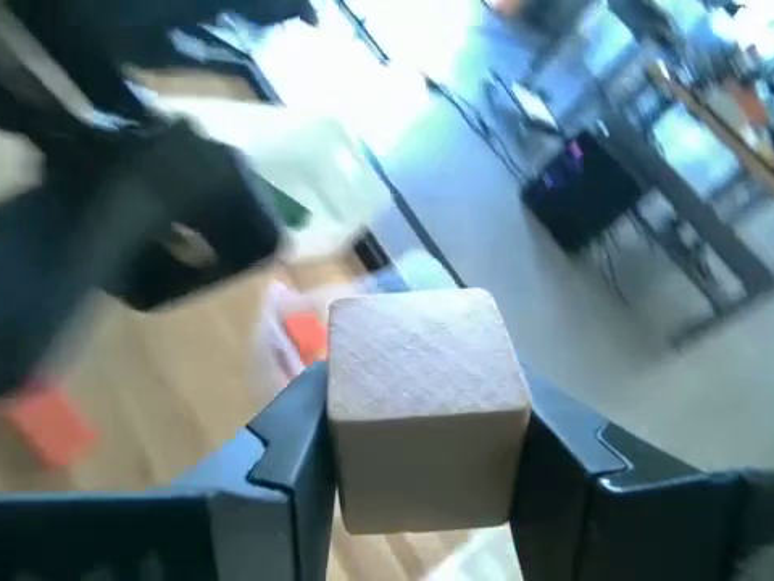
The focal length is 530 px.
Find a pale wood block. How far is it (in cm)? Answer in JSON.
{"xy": [428, 404], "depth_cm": 7.6}
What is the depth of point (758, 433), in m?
2.64
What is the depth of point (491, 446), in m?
0.08
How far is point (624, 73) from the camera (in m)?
3.42
